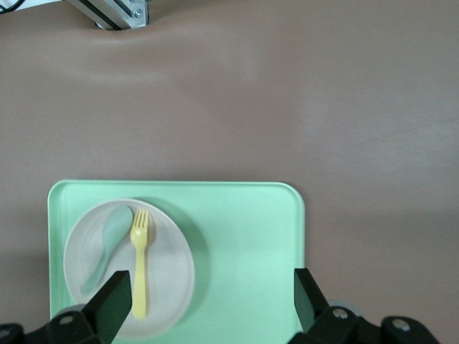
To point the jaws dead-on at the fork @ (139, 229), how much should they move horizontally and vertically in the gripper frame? 11.5 cm to the left, 4.4 cm down
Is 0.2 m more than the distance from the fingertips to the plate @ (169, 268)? no
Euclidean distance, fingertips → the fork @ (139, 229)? 25.0 cm
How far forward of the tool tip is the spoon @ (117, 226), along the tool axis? 21.2 cm
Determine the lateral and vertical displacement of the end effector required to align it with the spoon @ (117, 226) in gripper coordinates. 14.3 cm to the left, 3.7 cm down
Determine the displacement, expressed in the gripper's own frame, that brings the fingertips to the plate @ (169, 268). 7.5 cm to the left, 10.3 cm down, 22.2 cm forward
